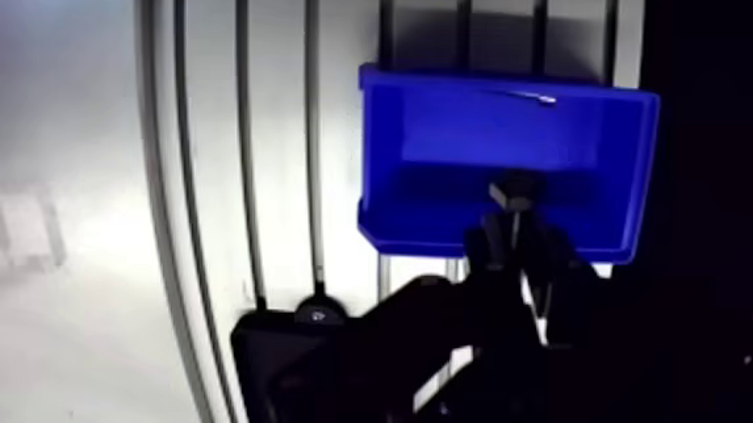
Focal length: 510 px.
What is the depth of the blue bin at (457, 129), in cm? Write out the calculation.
Actual size ≈ 17.0 cm
Edges: (365, 158), (648, 182)
Size in pixels = √((648 − 365)² + (182 − 158)²) = 284 px
Distance from the camera = focal length × actual size ÷ size in pixels = 510 × 17.0 ÷ 284 = 30.5 cm
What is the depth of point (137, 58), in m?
0.31
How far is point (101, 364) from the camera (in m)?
0.40
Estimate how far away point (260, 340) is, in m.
0.38
